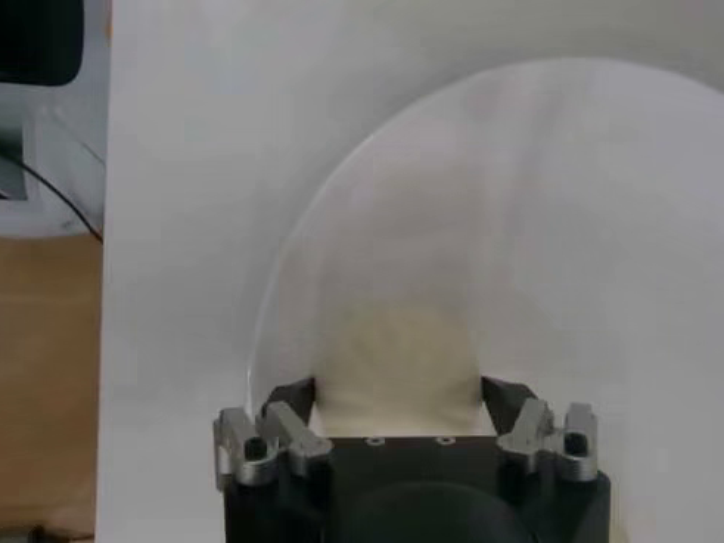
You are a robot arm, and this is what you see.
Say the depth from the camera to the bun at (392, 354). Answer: 248 millimetres
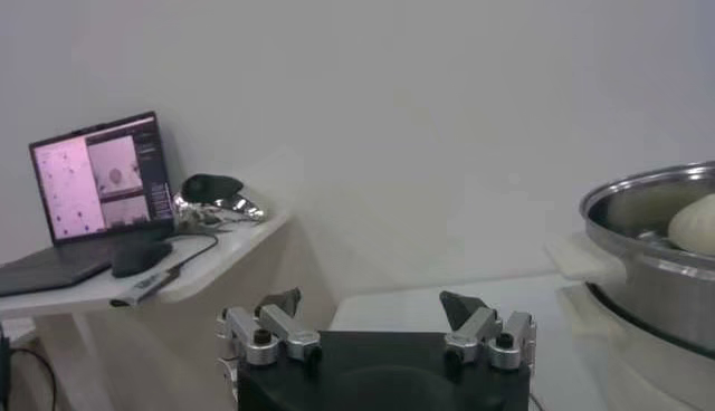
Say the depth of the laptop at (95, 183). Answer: 811 millimetres
